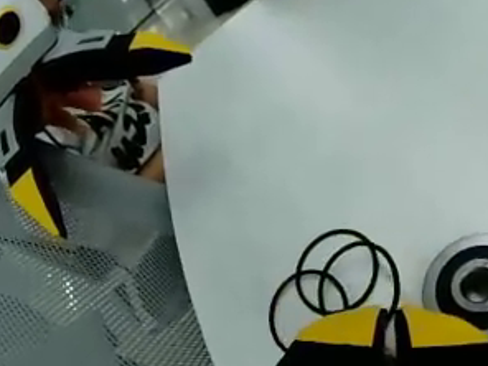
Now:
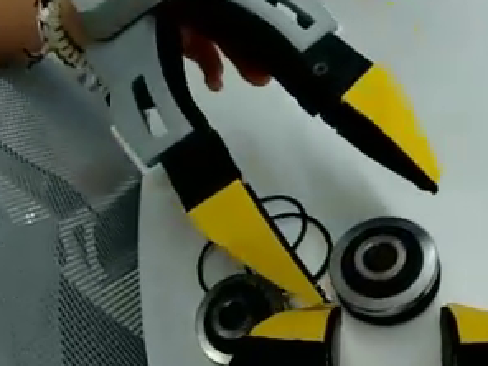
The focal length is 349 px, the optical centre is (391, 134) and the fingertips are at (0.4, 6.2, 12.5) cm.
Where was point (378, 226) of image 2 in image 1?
[466, 249]
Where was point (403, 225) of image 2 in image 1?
out of view
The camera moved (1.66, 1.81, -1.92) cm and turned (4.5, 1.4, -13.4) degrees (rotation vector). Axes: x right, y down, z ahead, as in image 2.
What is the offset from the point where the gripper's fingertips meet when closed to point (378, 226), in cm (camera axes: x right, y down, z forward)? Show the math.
Same point in image 1: (466, 249)
Lens distortion: small
Corrected for the turn = (466, 249) rotated by (-4.5, -1.4, 13.4) degrees = (427, 293)
Disparity in y = 293 - 226 = 67 px
Pixels from centre = 293 - 134 = 159 px
Depth = (focal length · move down - pixels from centre · move ahead) / disparity = (349 · 1.81 - 159 · (-1.92)) / 67 = (631.69 - (-305.28)) / 67 = 936.97 / 67 = 14.0 cm
Right of the camera = (x - centre x) · depth / focal length = (378 - 391) · 14.0 / 349 = -0.5 cm
Down from the camera = (y - centre y) · depth / focal length = (226 - 134) · 14.0 / 349 = 3.7 cm
From the fingertips = (right, down, depth) - fingertips = (-0.5, 3.7, 14.0) - (0.4, 6.2, 12.5) = (-0.9, -2.5, 1.5) cm
Between the fingers? no
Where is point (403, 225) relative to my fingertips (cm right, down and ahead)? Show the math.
Same point in image 1: out of view, so can't triangulate
Depth by eye ≈ 13.4 cm
Right of the camera = (x - centre x) · depth / focal length = (403 - 391) · 13.4 / 349 = 0.5 cm
Down from the camera = (y - centre y) · depth / focal length = (225 - 134) · 13.4 / 349 = 3.5 cm
From the fingertips = (right, down, depth) - fingertips = (0.5, 3.5, 13.4) - (0.4, 6.2, 12.5) = (0.1, -2.7, 0.9) cm
Between the fingers? no
